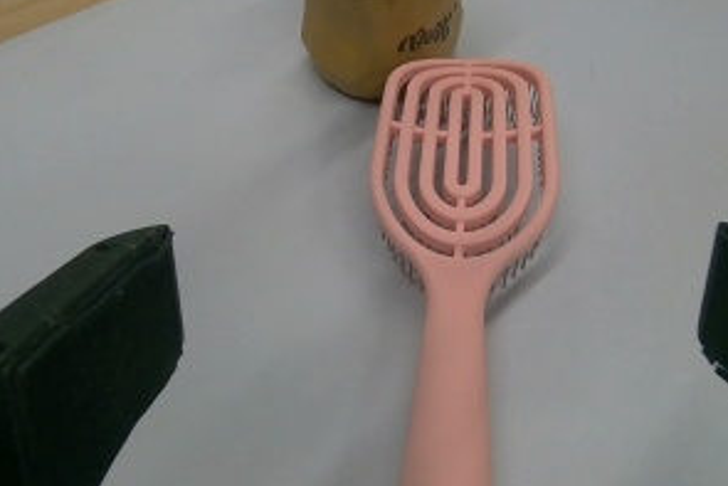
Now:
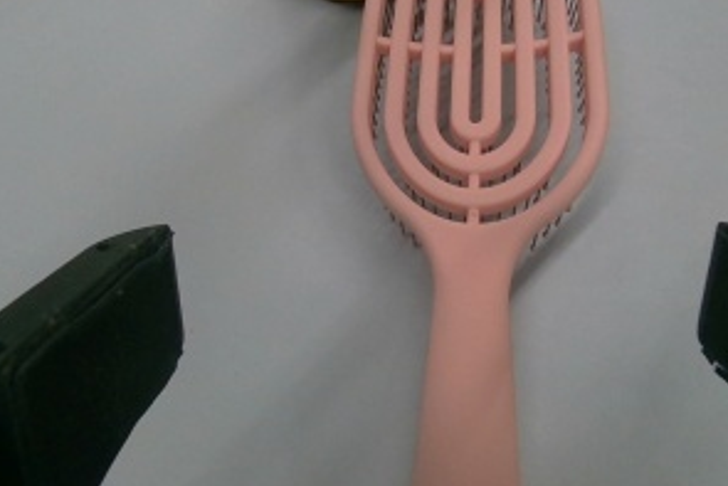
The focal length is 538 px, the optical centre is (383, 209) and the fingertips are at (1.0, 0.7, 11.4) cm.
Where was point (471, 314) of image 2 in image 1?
[455, 323]
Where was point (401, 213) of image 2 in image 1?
[402, 246]
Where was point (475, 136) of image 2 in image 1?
[461, 195]
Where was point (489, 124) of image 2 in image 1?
[472, 187]
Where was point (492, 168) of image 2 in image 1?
[474, 218]
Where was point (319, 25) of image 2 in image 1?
[342, 115]
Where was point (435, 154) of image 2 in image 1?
[431, 205]
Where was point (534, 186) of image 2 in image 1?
[505, 231]
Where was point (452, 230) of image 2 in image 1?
[442, 262]
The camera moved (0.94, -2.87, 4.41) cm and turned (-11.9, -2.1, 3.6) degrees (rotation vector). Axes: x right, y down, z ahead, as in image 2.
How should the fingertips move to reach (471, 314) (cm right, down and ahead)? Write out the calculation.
In image 1: (455, 323)
Lens distortion: small
Corrected for the turn = (455, 323) rotated by (11.9, 2.1, -3.6) degrees = (477, 205)
Disparity in y = 205 - 314 = -109 px
Pixels from centre = 205 - 209 = -4 px
Depth = (focal length * move down - pixels from centre * move ahead) / disparity = (538 * (-2.87) - (-4) * 4.41) / (-109) = (-1544.06 - (-17.64)) / (-109) = -1526.42 / (-109) = 14.0 cm
Right of the camera = (x - centre x) * depth / focal length = (471 - 383) * 14.0 / 538 = 2.3 cm
Down from the camera = (y - centre y) * depth / focal length = (314 - 209) * 14.0 / 538 = 2.7 cm
From the fingertips = (right, down, depth) - fingertips = (2.3, 2.7, 14.0) - (1.0, 0.7, 11.4) = (1.3, 2.0, 2.6) cm
Would closing now pinch that exact spot? no
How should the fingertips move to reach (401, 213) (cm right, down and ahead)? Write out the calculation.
In image 1: (402, 246)
Lens distortion: small
Corrected for the turn = (402, 246) rotated by (11.9, 2.1, -3.6) degrees = (421, 132)
Disparity in y = 132 - 213 = -81 px
Pixels from centre = 132 - 209 = -77 px
Depth = (focal length * move down - pixels from centre * move ahead) / disparity = (538 * (-2.87) - (-77) * 4.41) / (-81) = (-1544.06 - (-339.57)) / (-81) = -1204.49 / (-81) = 14.9 cm
Right of the camera = (x - centre x) * depth / focal length = (401 - 383) * 14.9 / 538 = 0.5 cm
Down from the camera = (y - centre y) * depth / focal length = (213 - 209) * 14.9 / 538 = 0.1 cm
From the fingertips = (right, down, depth) - fingertips = (0.5, 0.1, 14.9) - (1.0, 0.7, 11.4) = (-0.5, -0.6, 3.5) cm
Would closing now pinch that exact spot? no
